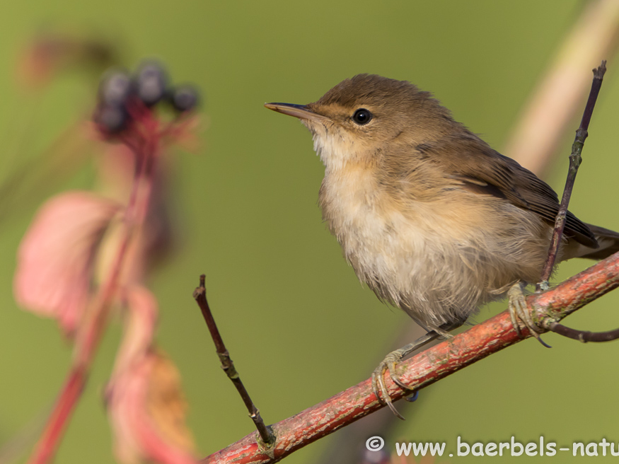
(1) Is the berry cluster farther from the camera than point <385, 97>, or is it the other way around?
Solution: point <385, 97>
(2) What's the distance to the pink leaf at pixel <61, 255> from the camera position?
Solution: roughly 239mm
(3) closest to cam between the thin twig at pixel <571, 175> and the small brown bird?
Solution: the thin twig
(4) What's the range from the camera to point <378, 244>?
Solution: roughly 307mm
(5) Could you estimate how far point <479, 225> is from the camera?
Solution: roughly 306mm
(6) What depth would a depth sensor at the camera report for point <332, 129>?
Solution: roughly 344mm
